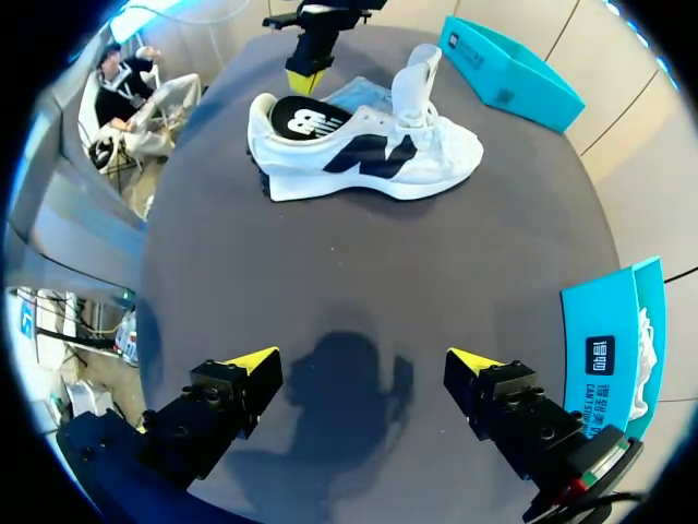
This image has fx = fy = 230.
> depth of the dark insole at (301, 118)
Approximately 0.190 metres.
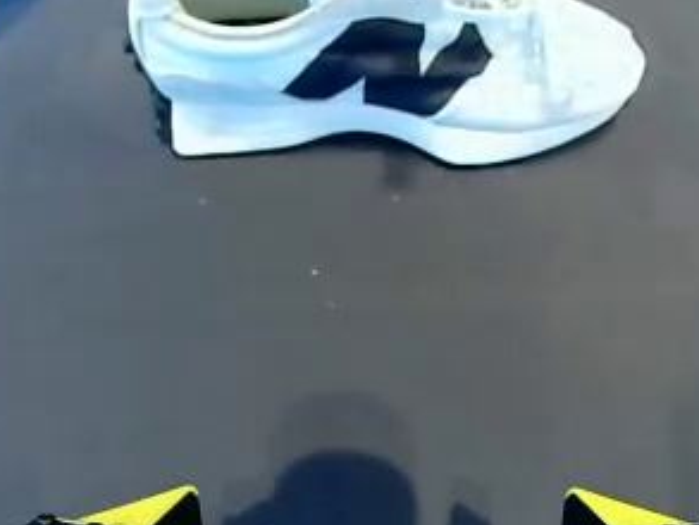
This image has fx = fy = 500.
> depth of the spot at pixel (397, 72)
Approximately 0.223 metres.
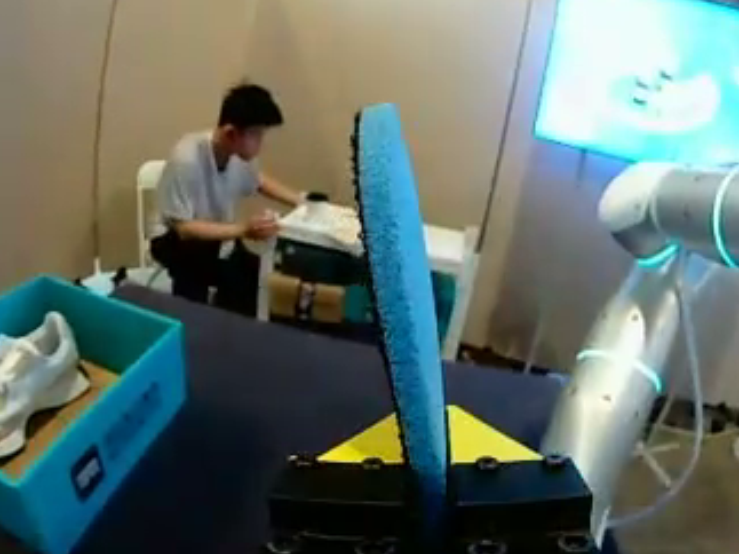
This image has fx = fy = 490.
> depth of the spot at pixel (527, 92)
Approximately 1.897 metres.
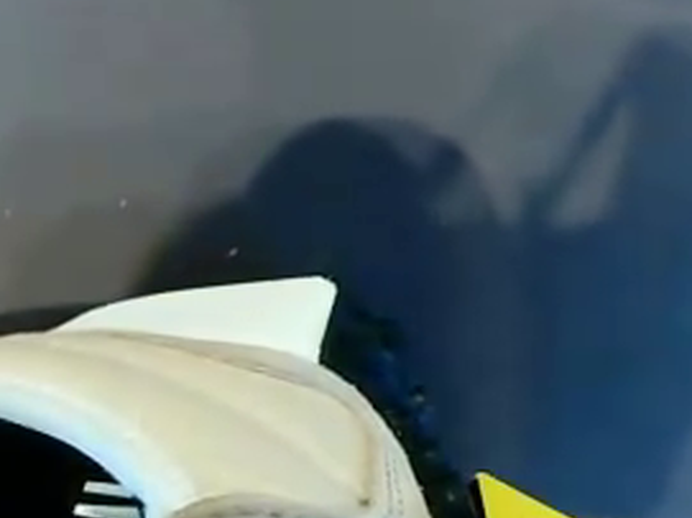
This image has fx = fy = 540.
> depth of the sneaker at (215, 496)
Approximately 0.063 metres.
